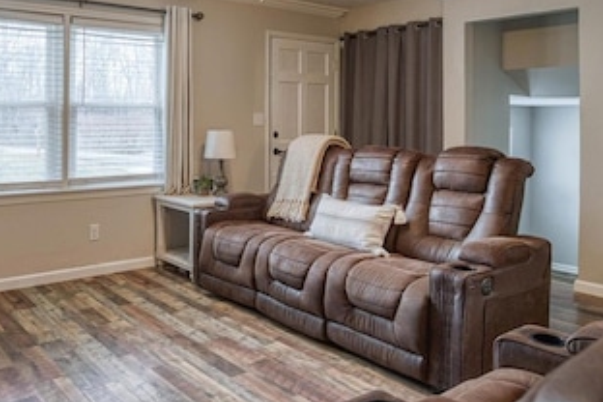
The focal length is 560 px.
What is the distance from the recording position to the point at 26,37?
3.73 metres

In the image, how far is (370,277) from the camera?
10.1 ft

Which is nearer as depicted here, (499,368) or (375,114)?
(499,368)

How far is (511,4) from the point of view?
4780 mm

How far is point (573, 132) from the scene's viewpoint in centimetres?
642

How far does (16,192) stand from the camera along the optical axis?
3808 mm

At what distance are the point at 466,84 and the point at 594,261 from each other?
1649 millimetres

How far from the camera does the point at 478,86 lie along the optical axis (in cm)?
521

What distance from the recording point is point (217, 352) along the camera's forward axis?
10.2ft

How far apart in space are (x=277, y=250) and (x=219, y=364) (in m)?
0.83

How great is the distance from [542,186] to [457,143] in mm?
1949

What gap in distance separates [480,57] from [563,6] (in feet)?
2.56

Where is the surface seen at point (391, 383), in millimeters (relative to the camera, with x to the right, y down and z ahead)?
(398, 868, 2950)

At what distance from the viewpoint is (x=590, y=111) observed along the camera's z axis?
455 cm

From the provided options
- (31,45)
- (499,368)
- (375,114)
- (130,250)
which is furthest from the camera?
(375,114)

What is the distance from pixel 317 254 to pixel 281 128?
2.38m

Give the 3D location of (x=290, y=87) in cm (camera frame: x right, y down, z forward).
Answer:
(-13, -113, 555)

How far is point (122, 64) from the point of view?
430cm

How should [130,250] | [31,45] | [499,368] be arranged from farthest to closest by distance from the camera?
[130,250] > [31,45] > [499,368]

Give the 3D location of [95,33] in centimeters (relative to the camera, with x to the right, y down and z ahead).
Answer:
(-163, -132, 410)

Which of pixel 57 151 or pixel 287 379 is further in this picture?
pixel 57 151

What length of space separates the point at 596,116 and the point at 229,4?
302cm

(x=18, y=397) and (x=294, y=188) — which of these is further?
(x=294, y=188)
